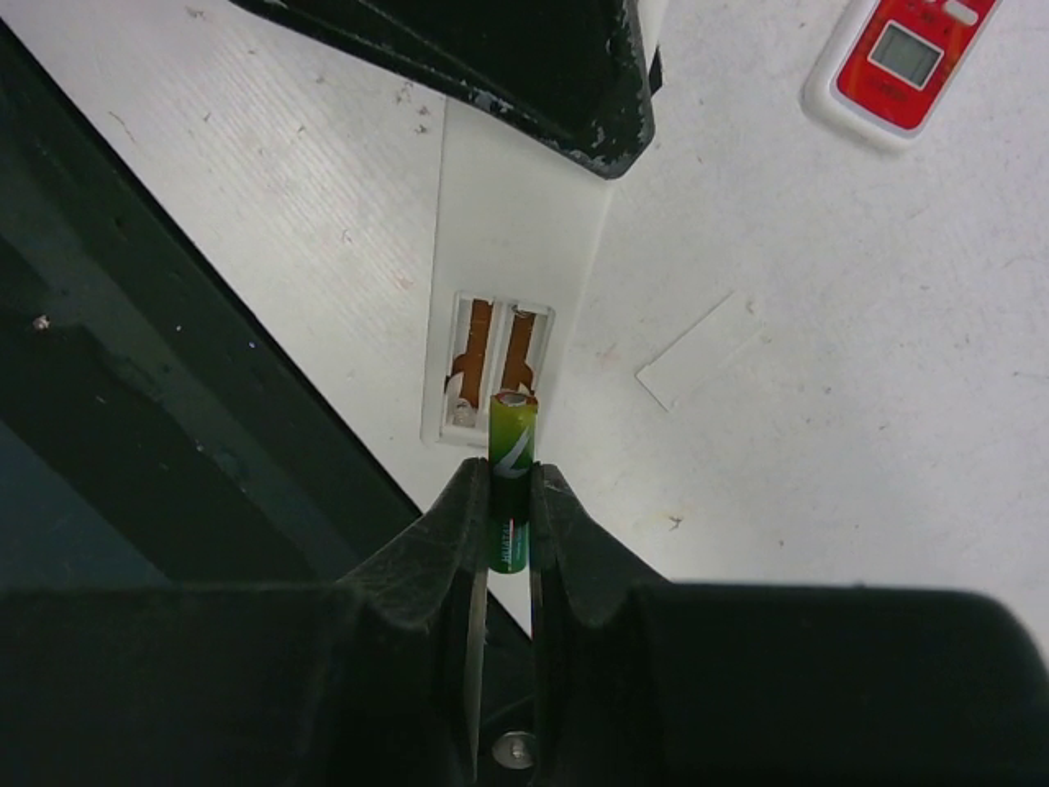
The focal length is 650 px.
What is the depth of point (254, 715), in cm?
3.0
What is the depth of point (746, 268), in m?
0.299
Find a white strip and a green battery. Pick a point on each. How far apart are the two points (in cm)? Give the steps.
White strip: pixel (700, 353), depth ≈ 31.3 cm
Green battery: pixel (512, 413), depth ≈ 13.9 cm
Difference across the image ≈ 9.2 cm
Depth difference = 31.3 − 13.9 = 17.4 cm
Distance = √(difference across the image² + depth difference²) = √(9.2² + 17.4²) = 19.7 cm
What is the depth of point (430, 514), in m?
0.106
